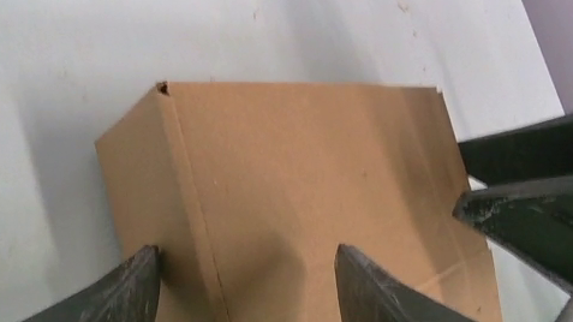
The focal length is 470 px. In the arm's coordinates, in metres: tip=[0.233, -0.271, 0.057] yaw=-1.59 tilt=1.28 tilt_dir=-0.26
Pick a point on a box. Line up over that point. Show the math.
Box: at (246, 178)
Spot straight below the gripper: (246, 245)
Error right in the picture: about -0.003 m
Error up in the picture: about 0.021 m
Picture right, in the arm's axes = (cos(yaw), sin(yaw)) = (cos(-1.59), sin(-1.59)) = (-0.019, -1.000)
Picture up, in the arm's axes = (-sin(yaw), cos(yaw)) = (1.000, -0.019)
Move = error right * picture right + error up * picture up = -0.003 * (-0.019, -1.000) + 0.021 * (1.000, -0.019) = (0.021, 0.003) m
Target = tip + move = (0.233, -0.271) + (0.021, 0.003) = (0.254, -0.268) m
Length of the move = sqrt(0.021^2 + 0.003^2) = 0.021 m
Lined up before the move (within 0.02 m)? 0.021 >= 0.02, so no
